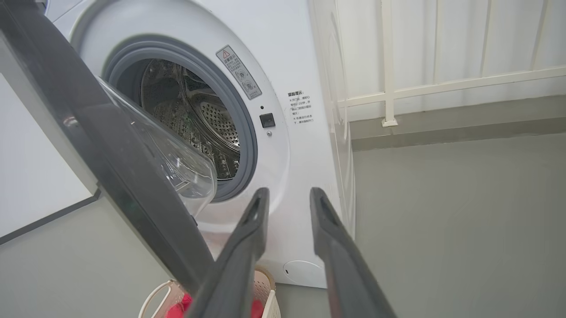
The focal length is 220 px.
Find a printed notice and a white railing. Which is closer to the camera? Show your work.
Printed notice: at (227, 55), depth ≈ 30.0 cm
White railing: at (391, 94), depth ≈ 95.8 cm
Compare the depths: 30.0 < 95.8
Answer: printed notice
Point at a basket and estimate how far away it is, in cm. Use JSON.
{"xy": [264, 283], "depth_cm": 45.5}
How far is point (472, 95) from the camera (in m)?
0.968
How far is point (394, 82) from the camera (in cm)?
97.9
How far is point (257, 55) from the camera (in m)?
0.274
